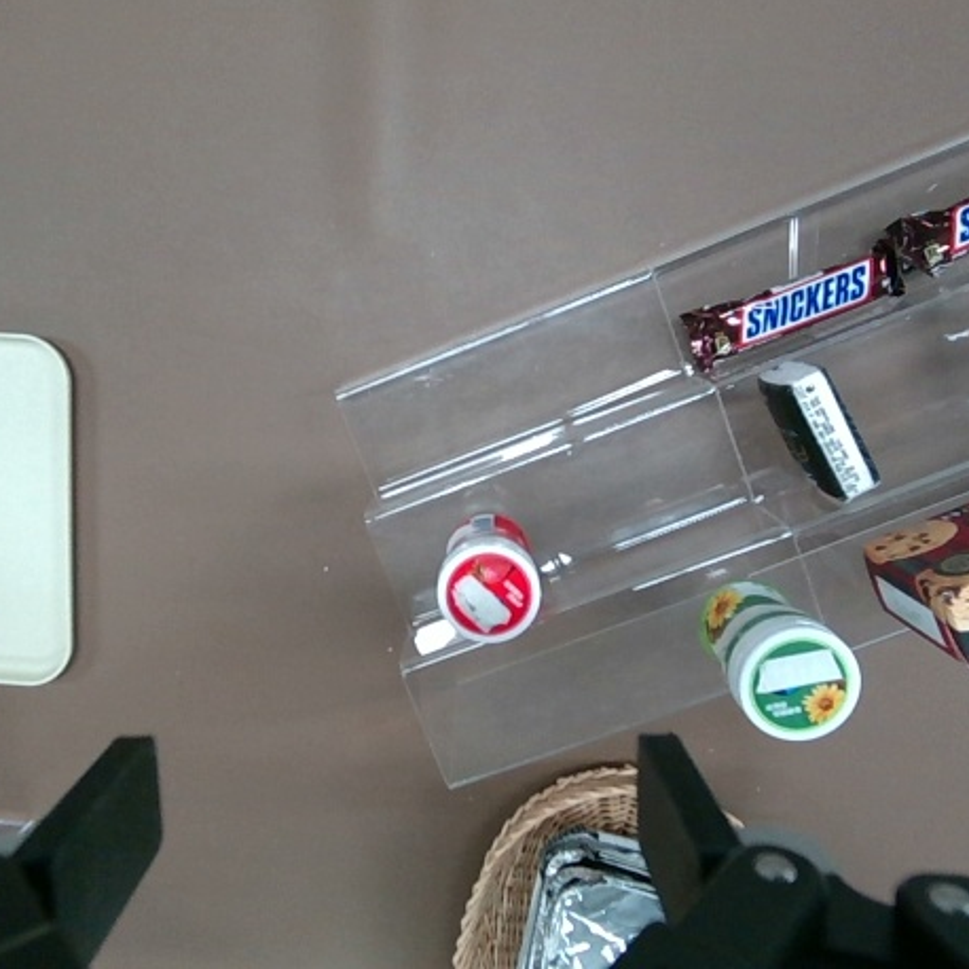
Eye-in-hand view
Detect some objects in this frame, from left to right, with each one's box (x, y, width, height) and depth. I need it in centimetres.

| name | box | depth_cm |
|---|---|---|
| red and silver can | [436, 514, 106, 129] | 39.4 |
| wicker basket | [453, 766, 184, 203] | 58.5 |
| silver foil package | [516, 829, 148, 140] | 52.9 |
| chocolate bar | [679, 241, 224, 131] | 47.8 |
| chocolate bar | [757, 362, 123, 139] | 42.6 |

